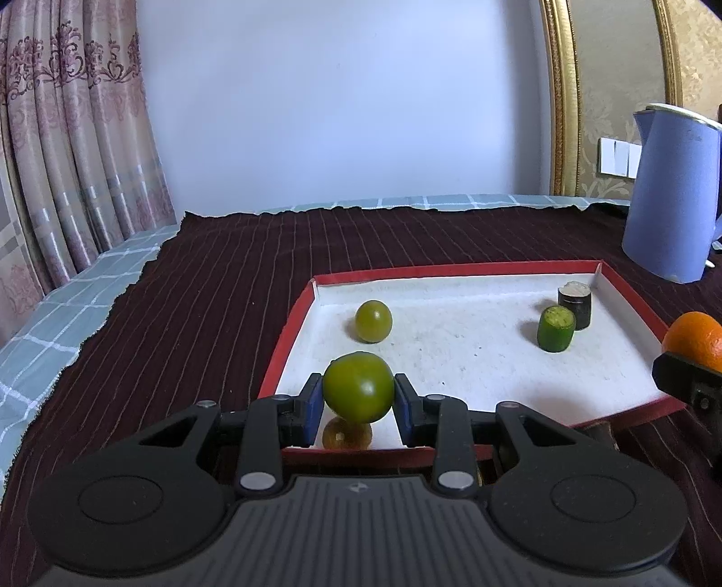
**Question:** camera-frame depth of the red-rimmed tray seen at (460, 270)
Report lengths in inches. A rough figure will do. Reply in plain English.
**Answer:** I'd estimate 12 inches.

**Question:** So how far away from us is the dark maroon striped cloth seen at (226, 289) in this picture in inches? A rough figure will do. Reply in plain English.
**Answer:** I'd say 16 inches.

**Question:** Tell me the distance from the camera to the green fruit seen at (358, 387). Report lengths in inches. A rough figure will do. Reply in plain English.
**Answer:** Roughly 5 inches.

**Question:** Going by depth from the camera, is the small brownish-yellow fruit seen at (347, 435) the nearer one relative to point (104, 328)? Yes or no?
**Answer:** Yes.

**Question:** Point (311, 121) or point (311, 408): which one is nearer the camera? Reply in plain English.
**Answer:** It looks like point (311, 408) is nearer.

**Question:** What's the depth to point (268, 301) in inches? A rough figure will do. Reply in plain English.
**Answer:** 14 inches, roughly.

